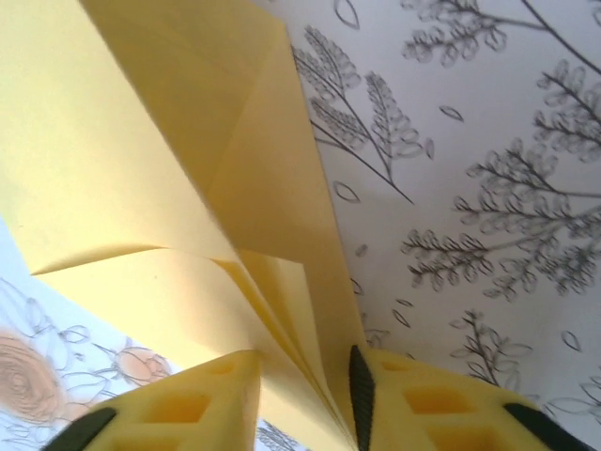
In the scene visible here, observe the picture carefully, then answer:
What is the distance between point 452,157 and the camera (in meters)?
0.077

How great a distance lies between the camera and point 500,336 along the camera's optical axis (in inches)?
3.38

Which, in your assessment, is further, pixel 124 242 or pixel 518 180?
pixel 124 242

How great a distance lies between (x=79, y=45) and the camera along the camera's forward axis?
0.081 meters

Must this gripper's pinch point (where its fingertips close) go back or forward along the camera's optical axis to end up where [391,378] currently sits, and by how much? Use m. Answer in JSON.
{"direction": "back", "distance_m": 0.021}

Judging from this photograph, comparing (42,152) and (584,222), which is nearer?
(584,222)

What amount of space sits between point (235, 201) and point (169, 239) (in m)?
0.021

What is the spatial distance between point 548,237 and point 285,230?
5.6 cm

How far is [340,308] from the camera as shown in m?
0.087

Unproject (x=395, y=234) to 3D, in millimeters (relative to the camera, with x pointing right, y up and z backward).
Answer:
(21, -2, -84)

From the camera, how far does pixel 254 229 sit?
0.269 ft

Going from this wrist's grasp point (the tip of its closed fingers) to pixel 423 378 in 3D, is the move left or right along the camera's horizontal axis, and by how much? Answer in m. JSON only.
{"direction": "right", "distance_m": 0.023}

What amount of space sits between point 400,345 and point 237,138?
0.064m

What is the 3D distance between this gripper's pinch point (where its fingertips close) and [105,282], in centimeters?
6.1

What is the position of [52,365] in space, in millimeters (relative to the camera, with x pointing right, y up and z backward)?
(-88, -49, -126)

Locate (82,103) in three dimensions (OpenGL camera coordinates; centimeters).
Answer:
(-5.2, 2.9, -8.6)

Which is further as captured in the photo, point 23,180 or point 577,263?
point 23,180

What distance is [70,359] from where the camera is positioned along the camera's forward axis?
123 millimetres

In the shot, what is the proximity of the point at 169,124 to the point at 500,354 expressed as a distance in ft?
0.307

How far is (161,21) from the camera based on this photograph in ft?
0.244

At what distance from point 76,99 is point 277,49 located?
1.96 inches

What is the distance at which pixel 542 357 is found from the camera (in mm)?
85

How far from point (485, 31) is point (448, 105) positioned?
0.014 metres

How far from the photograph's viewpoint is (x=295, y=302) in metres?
0.085

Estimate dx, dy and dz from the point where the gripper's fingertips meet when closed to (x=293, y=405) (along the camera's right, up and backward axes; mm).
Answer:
(-4, -14, -6)
